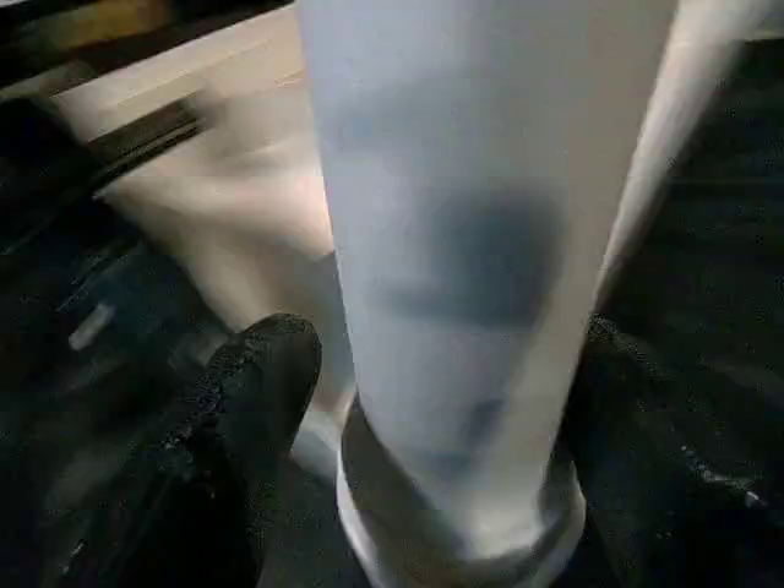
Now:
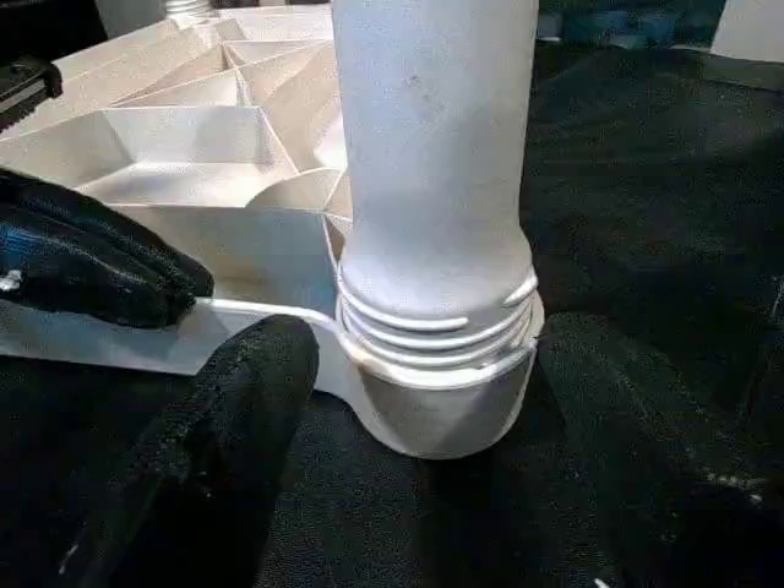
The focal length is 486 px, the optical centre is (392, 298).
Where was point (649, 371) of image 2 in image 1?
on the gripper
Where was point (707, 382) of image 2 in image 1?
out of view
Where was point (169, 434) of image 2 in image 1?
on the gripper
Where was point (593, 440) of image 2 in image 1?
on the gripper
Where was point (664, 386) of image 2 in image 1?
on the gripper
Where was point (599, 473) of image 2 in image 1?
on the gripper
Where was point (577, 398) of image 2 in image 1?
on the gripper
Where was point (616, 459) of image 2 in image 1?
on the gripper
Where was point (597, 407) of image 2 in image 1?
on the gripper
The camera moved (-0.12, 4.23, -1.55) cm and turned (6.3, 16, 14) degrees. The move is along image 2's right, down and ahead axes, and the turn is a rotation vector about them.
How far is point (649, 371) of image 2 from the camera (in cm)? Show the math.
Same point in image 1: it moves with the camera, so can't triangulate
Depth by eye ≈ 7.5 cm
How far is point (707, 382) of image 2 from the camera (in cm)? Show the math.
Same point in image 1: out of view, so can't triangulate
Depth by eye ≈ 14.9 cm
